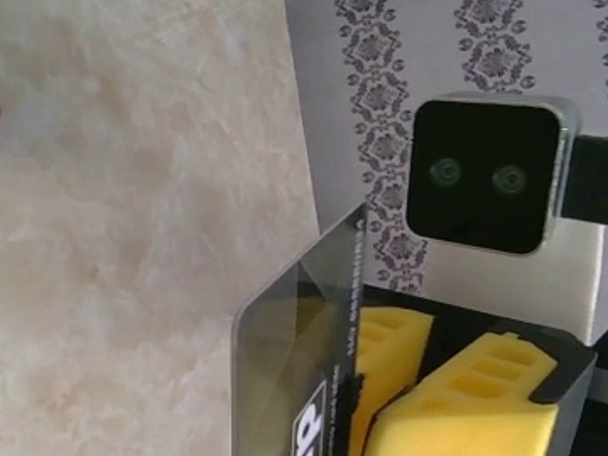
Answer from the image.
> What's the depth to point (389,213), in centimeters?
Maybe 80.5cm.
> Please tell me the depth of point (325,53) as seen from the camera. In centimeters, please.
85.2cm, roughly.
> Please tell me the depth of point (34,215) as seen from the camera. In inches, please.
14.8in.
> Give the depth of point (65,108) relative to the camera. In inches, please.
It's 16.6in away.
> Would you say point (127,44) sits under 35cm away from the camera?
nope
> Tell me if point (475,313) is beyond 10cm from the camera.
yep
